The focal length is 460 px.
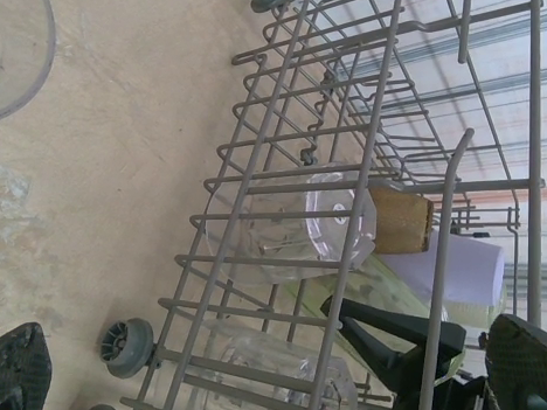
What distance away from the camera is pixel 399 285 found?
373mm

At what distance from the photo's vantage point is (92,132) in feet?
0.95

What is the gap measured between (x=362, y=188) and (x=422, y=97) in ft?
1.51

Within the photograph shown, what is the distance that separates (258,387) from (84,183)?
16.2 centimetres

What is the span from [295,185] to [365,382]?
0.41 m

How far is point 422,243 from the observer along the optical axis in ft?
1.43

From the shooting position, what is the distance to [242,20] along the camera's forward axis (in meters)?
0.43

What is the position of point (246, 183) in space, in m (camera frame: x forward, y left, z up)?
(0.293, 0.018, 0.014)

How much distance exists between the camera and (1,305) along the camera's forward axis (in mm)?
240

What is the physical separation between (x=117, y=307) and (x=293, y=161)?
201 mm

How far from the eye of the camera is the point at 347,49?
31.9cm

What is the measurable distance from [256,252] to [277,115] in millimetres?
173

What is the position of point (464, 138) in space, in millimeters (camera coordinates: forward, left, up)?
(244, -102, 36)

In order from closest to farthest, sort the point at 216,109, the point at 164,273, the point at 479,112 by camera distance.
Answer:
the point at 164,273, the point at 216,109, the point at 479,112

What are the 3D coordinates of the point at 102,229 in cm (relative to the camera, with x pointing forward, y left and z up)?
(29.2, 11.1, -1.6)

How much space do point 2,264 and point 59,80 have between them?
0.374 ft

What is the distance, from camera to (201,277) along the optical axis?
36.1 cm

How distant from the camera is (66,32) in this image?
276 mm

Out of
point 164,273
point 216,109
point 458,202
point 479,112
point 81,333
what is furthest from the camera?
point 458,202

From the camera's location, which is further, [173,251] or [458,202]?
[458,202]

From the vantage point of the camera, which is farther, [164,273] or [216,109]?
[216,109]

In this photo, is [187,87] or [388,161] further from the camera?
[388,161]

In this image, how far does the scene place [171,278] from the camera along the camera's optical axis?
0.34 meters
